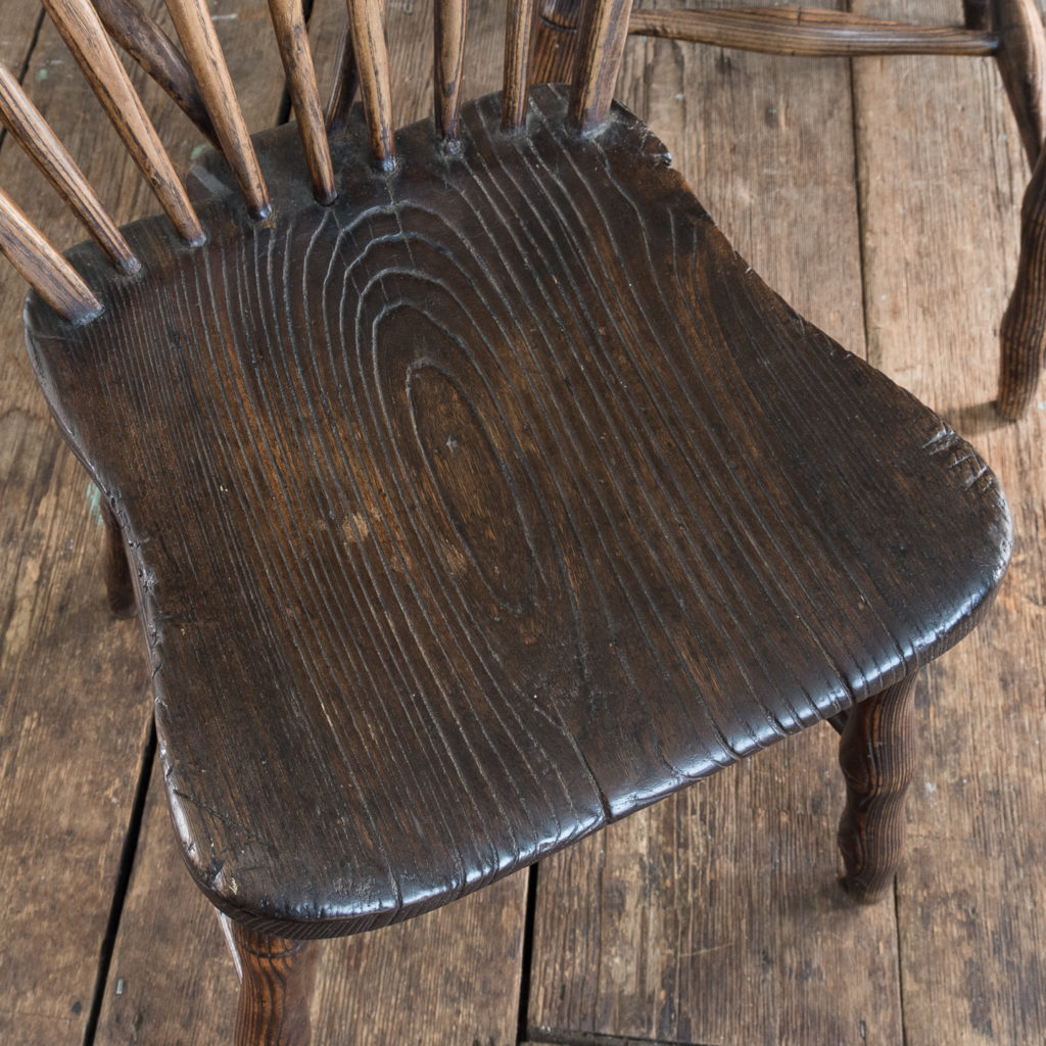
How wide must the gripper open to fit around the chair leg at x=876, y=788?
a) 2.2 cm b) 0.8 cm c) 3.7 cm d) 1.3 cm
c
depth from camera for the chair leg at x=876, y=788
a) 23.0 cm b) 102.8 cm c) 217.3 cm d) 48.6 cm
b
